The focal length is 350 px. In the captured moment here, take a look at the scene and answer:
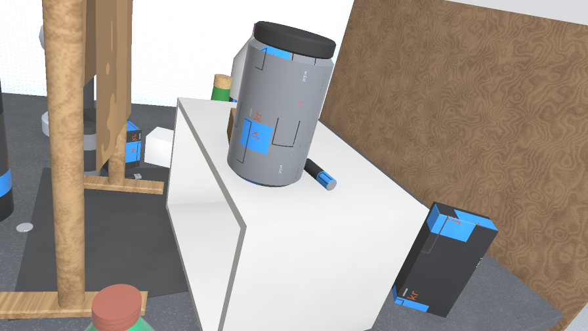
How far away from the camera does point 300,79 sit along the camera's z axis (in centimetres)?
31.2

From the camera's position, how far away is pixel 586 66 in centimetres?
60.5

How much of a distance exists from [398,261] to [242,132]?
0.817ft

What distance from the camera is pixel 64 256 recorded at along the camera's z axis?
1.189 ft

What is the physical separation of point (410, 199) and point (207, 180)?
354mm

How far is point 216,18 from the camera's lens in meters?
0.99

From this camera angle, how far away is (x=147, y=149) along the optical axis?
725 millimetres

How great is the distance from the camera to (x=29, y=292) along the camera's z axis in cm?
40.2

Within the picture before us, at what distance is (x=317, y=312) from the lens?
41.3cm

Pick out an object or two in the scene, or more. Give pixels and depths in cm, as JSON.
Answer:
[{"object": "battery", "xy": [319, 175], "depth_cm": 39.4}, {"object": "box", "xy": [442, 259], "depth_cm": 50.8}, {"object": "block", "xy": [159, 147], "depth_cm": 72.2}, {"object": "jar", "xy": [279, 103], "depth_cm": 32.0}]

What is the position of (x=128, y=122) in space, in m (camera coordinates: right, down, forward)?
(-0.327, -0.085, 0.698)

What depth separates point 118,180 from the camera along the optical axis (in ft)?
2.03

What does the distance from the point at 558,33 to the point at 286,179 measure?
0.62 m

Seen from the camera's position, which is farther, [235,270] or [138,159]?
[138,159]

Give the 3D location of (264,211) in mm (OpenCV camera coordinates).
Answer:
(-27, 42, 323)

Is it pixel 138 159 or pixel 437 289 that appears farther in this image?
pixel 138 159

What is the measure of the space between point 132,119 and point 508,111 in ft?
2.87

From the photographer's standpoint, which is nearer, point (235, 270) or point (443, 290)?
point (235, 270)
